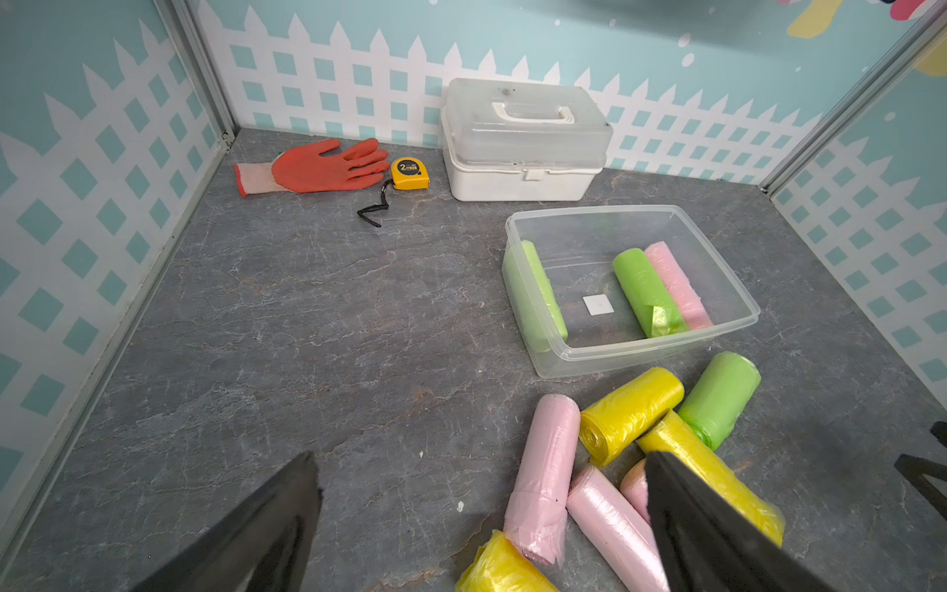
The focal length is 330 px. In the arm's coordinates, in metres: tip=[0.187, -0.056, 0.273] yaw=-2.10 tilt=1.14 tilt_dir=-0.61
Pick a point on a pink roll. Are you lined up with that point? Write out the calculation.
Pink roll: at (534, 523)
Where the gripper would land if lowered vertically: (428, 534)
Offset right in the picture ≈ 0.086 m
Offset up in the picture ≈ 0.005 m
Picture right, in the arm's axes = (cos(yaw), sin(yaw)) = (cos(-2.10), sin(-2.10)) = (-0.505, -0.863)
Picture up, in the arm's axes = (-sin(yaw), cos(yaw)) = (0.863, -0.505)
Move = offset right × picture right + offset up × picture up = 0.086 × (-0.505, -0.863) + 0.005 × (0.863, -0.505) = (-0.039, -0.077) m
Goal = tip + move = (0.187, -0.056) + (-0.039, -0.077) = (0.148, -0.133) m
Distance to move = √((-0.039)² + (-0.077)²) = 0.086 m
Lined up (within 0.02 m)? 0.086 ≥ 0.02, so no
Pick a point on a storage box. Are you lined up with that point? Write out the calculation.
Storage box: at (580, 237)
Where the gripper would land if lowered vertically: (428, 534)
Offset right in the picture ≈ 0.194 m
Offset up in the picture ≈ 0.342 m
Picture right, in the arm's axes = (cos(yaw), sin(yaw)) = (cos(-2.10), sin(-2.10)) = (-0.505, -0.863)
Picture up, in the arm's axes = (-sin(yaw), cos(yaw)) = (0.863, -0.505)
Move = offset right × picture right + offset up × picture up = 0.194 × (-0.505, -0.863) + 0.342 × (0.863, -0.505) = (0.197, -0.340) m
Goal = tip + move = (0.187, -0.056) + (0.197, -0.340) = (0.384, -0.396) m
Distance to move = √(0.197² + (-0.340)²) = 0.393 m
Lined up (within 0.02 m)? 0.393 ≥ 0.02, so no
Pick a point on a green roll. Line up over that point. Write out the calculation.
Green roll: at (715, 403)
Where the gripper would land if lowered vertically: (428, 534)
Offset right in the picture ≈ 0.320 m
Offset up in the picture ≈ 0.116 m
Picture right, in the arm's axes = (cos(yaw), sin(yaw)) = (cos(-2.10), sin(-2.10)) = (-0.505, -0.863)
Picture up, in the arm's axes = (-sin(yaw), cos(yaw)) = (0.863, -0.505)
Move = offset right × picture right + offset up × picture up = 0.320 × (-0.505, -0.863) + 0.116 × (0.863, -0.505) = (-0.061, -0.335) m
Goal = tip + move = (0.187, -0.056) + (-0.061, -0.335) = (0.126, -0.391) m
Distance to move = √((-0.061)² + (-0.335)²) = 0.341 m
Lined up before the move (within 0.02 m)? 0.341 ≥ 0.02, so no
